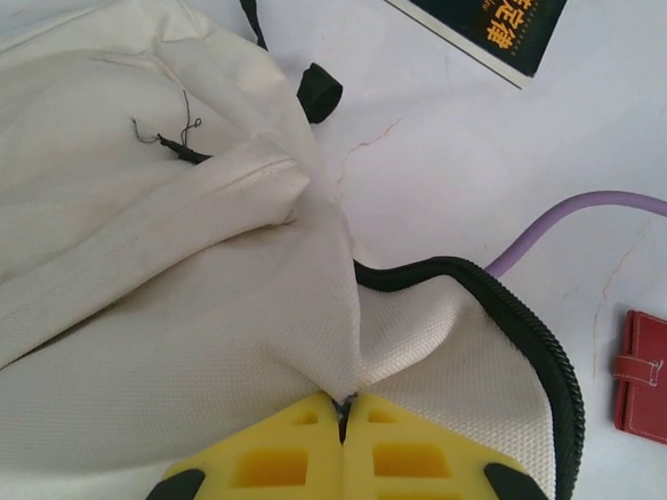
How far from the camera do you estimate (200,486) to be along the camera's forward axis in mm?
60

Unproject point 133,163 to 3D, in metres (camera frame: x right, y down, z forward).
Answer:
(-0.119, -0.051, 0.268)

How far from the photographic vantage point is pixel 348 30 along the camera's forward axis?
40.5cm

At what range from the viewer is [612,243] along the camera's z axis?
41.8cm

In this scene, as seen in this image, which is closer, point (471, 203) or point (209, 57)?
point (209, 57)

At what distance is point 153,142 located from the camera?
28.2 centimetres

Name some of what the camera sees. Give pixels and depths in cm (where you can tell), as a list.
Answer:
- table [451, 172]: 39.6 cm
- student bag [143, 321]
- black book [485, 13]: 42.5 cm
- red wallet [655, 378]: 37.4 cm

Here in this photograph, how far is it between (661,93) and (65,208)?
0.57 m

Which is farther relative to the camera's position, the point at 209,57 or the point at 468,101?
the point at 468,101

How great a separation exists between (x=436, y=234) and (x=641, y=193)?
23.1 cm

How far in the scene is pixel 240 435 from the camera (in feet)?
0.24

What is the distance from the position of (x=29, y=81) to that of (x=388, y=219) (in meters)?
0.27

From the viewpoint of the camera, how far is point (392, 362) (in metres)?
0.09

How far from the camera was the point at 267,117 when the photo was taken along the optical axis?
0.31 meters

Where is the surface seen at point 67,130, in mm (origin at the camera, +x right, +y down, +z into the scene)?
(-161, -72, 271)

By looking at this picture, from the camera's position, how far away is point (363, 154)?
0.38 meters

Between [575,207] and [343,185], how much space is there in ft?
0.74
